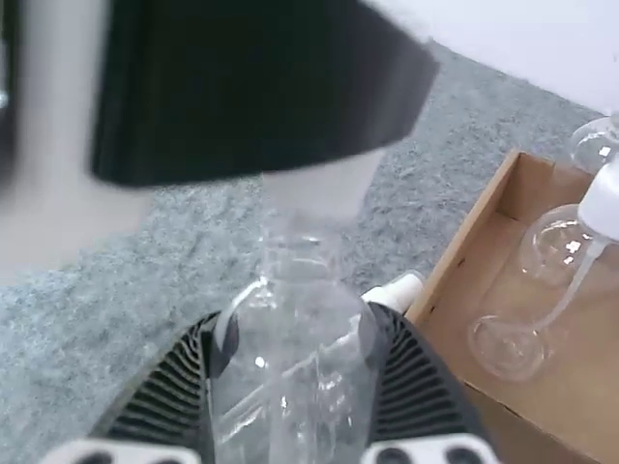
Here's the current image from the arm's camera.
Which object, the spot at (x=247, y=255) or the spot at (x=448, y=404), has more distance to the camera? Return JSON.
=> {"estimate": "spot at (x=247, y=255)"}
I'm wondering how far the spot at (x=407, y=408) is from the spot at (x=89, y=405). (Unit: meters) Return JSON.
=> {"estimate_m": 0.182}
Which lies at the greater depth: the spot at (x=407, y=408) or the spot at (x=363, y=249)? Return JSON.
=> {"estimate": "spot at (x=363, y=249)"}
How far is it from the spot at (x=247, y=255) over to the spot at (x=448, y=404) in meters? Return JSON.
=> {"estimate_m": 0.190}
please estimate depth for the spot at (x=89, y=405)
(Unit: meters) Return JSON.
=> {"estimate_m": 0.210}
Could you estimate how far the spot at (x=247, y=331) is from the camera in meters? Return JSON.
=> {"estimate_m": 0.111}
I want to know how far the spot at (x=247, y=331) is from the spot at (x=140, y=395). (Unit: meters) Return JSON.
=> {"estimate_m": 0.030}
